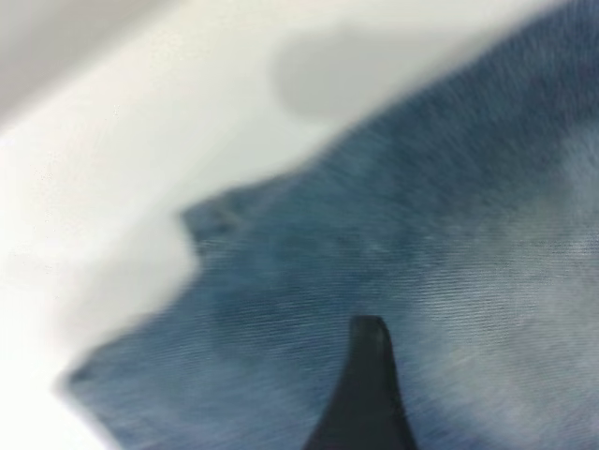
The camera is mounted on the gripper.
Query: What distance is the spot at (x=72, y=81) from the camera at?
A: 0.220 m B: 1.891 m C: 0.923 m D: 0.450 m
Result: A
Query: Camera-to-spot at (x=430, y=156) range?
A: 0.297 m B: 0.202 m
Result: B
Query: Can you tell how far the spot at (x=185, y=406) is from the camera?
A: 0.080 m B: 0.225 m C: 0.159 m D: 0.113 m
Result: B
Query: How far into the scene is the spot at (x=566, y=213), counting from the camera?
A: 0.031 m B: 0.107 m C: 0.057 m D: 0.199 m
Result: D
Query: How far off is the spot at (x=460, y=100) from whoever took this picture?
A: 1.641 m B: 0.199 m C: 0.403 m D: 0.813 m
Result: B
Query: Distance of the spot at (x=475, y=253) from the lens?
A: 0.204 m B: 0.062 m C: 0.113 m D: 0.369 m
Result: A
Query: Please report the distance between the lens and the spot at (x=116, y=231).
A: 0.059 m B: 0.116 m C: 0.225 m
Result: C
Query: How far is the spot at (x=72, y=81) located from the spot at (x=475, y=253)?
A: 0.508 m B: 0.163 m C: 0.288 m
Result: B
